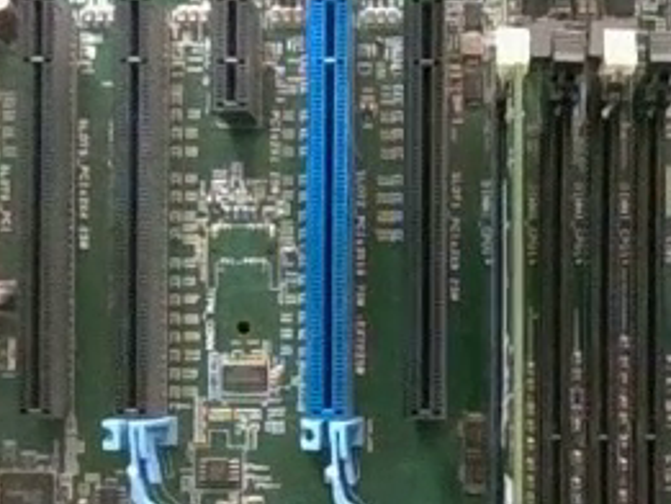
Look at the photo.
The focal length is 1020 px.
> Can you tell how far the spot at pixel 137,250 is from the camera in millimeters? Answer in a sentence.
The spot at pixel 137,250 sits 222 mm from the camera.
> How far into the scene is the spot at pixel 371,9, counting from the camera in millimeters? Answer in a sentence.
From where the picture was taken, the spot at pixel 371,9 is about 232 mm away.
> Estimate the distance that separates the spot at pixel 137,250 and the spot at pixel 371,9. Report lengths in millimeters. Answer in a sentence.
A straight line from the spot at pixel 137,250 to the spot at pixel 371,9 would be 73 mm long.
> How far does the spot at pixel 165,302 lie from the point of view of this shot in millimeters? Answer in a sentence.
In camera coordinates, the spot at pixel 165,302 has a depth of 229 mm.
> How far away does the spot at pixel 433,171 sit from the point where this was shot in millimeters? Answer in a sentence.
The spot at pixel 433,171 appears at a camera distance of 221 mm.
